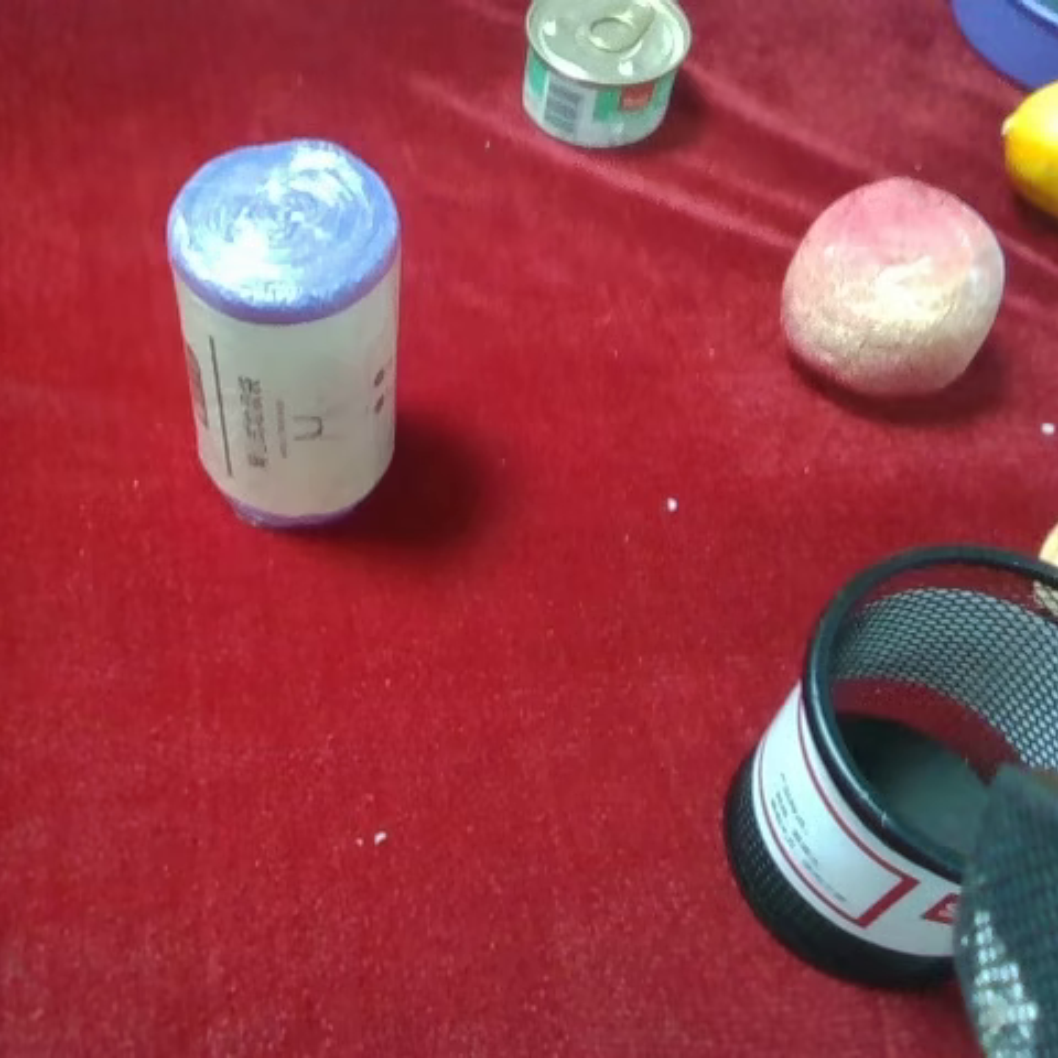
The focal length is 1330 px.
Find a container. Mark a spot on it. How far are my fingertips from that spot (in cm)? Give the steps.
Where the fingertips would meet: pixel (410, 862), depth ≈ 12.4 cm
Container: pixel (605, 56), depth ≈ 53.2 cm
Ahead = object depth − fingertip depth = 53.2 − 12.4 = 40.8 cm
Right of the fingertips ≈ 8.8 cm
Down from the fingertips ≈ -22.0 cm
Straight-line distance = √(ahead² + right² + down²) = √(40.8² + 8.8² + (-22.0)²) = 47.2 cm
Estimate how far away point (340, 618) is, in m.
0.434
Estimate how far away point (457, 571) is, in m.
0.445
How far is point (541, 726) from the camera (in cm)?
41.6
